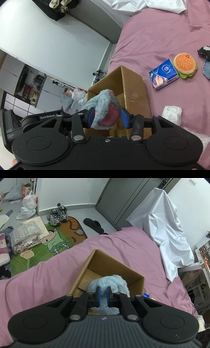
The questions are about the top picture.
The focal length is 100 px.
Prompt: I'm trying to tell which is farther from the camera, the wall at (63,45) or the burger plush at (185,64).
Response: The wall

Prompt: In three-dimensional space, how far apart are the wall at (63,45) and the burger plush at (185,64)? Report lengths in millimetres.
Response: ~1335 millimetres

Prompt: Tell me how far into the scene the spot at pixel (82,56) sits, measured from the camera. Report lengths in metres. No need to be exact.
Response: ~1.31 metres

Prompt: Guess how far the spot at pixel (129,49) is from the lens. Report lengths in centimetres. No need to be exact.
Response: ~38 centimetres

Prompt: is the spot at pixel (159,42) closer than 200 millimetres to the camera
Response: No

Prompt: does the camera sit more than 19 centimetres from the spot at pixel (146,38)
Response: Yes

